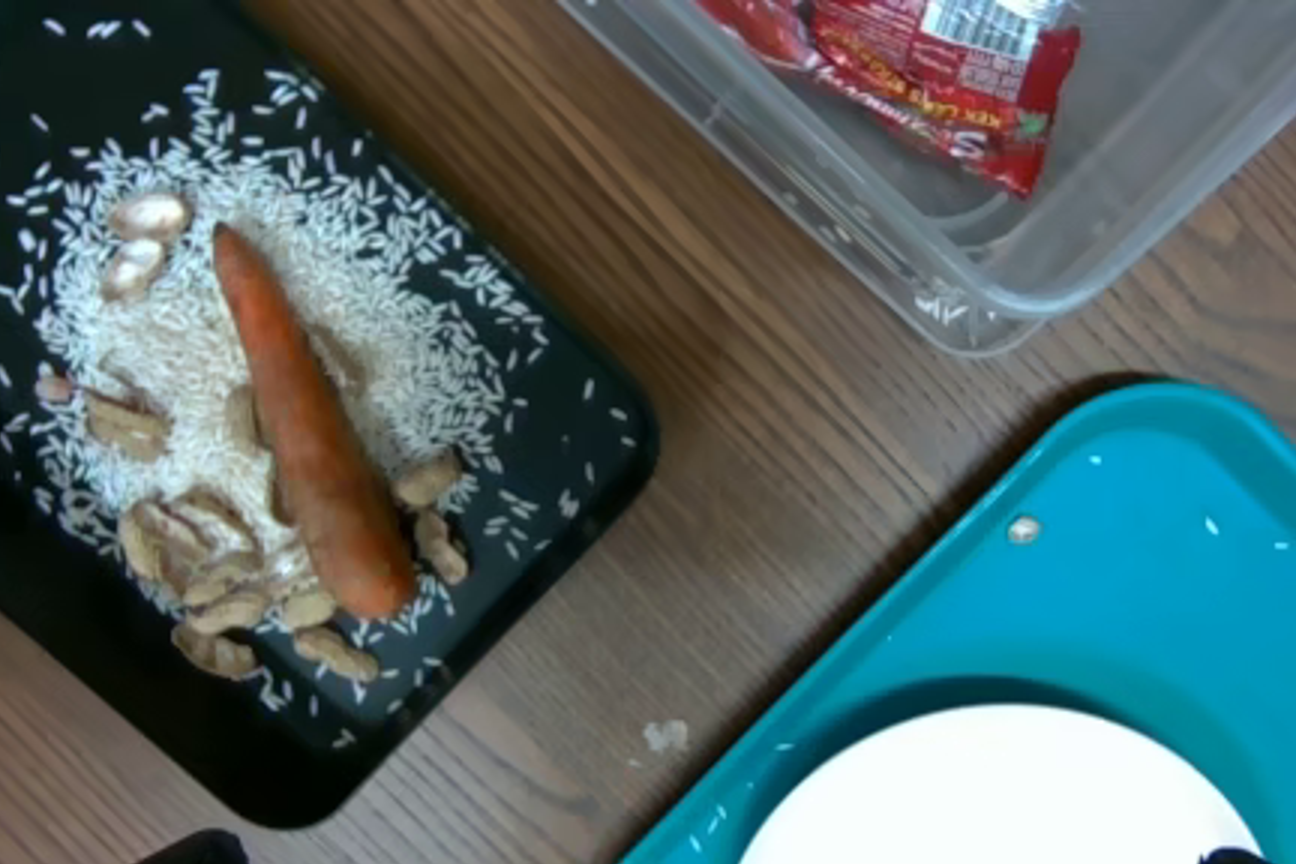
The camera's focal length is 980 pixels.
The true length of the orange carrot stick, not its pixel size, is 132 millimeters.
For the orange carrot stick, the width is 24 millimeters.
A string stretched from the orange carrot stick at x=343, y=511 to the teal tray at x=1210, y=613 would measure 279 millimeters.
